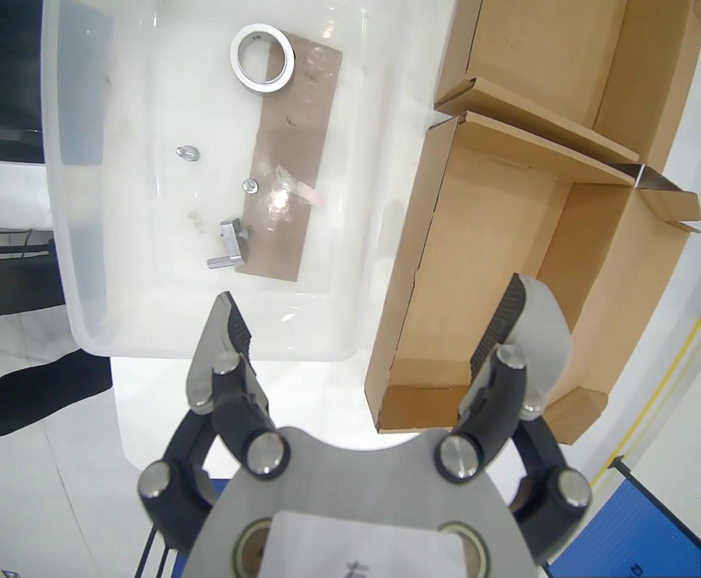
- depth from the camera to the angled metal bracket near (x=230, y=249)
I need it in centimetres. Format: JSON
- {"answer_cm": 23.1}
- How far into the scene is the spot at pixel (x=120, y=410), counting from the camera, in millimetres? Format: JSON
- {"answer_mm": 281}
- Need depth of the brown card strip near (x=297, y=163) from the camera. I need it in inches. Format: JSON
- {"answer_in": 9.6}
